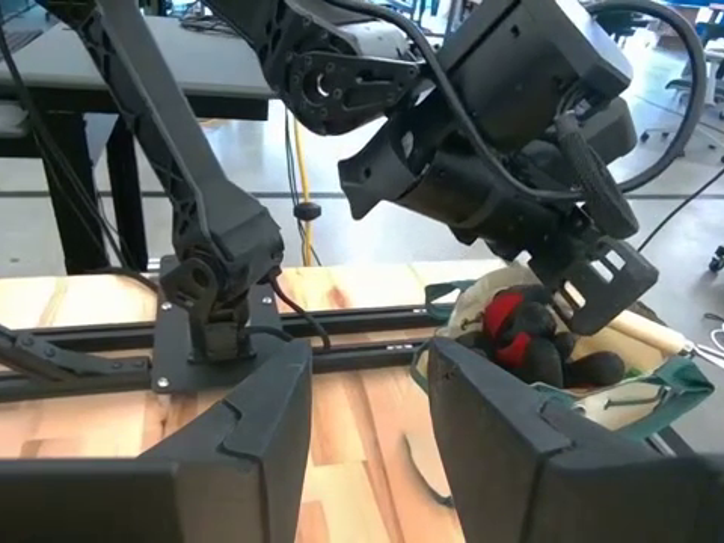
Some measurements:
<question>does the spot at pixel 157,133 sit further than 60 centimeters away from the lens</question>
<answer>Nope</answer>
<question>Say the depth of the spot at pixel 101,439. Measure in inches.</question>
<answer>15.4</answer>
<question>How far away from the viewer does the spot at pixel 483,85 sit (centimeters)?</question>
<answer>24.2</answer>
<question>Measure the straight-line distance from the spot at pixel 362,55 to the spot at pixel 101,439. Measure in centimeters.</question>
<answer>36.0</answer>
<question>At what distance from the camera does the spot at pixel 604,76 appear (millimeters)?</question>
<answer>228</answer>
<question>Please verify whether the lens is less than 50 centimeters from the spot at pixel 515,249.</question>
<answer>Yep</answer>
